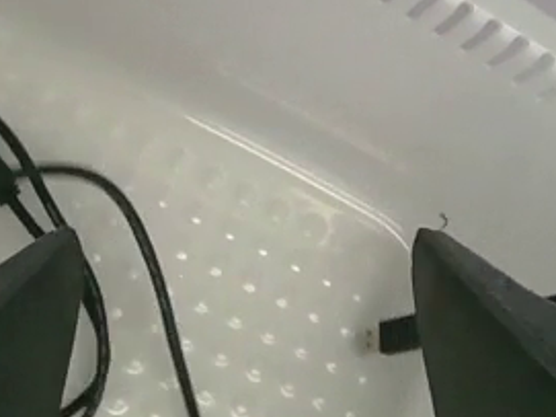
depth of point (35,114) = 36 centimeters
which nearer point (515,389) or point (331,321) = point (515,389)
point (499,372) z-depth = 10 centimeters
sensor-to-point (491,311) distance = 10 centimeters
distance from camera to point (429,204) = 39 centimeters
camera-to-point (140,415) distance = 35 centimeters
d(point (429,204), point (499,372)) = 29 centimeters
